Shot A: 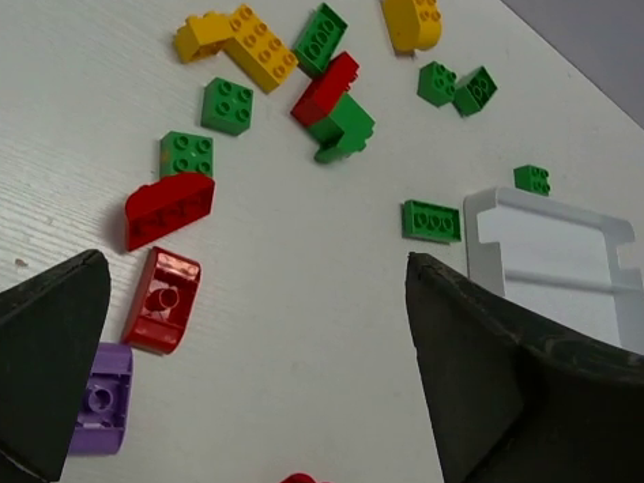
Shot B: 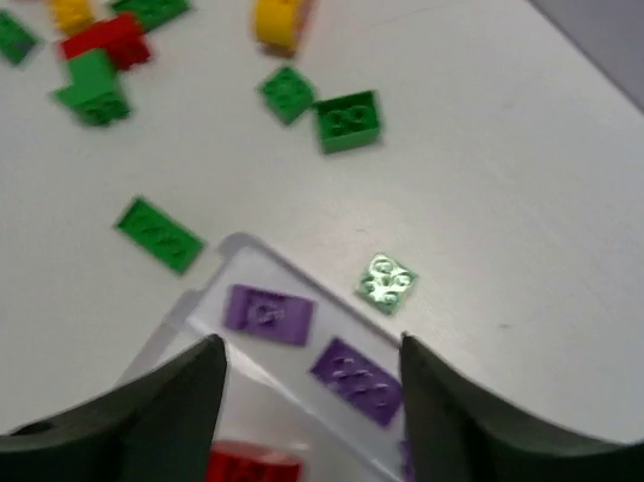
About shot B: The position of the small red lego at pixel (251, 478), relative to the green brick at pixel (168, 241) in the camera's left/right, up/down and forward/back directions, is 2.9 in to the right, 6.1 in down and 2.5 in back.
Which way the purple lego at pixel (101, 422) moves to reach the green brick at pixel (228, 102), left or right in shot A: right.
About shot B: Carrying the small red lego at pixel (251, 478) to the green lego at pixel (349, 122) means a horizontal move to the right in the frame.
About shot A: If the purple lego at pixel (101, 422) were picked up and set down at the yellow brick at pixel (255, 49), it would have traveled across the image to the right.
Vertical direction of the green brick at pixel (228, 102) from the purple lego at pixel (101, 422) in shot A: up
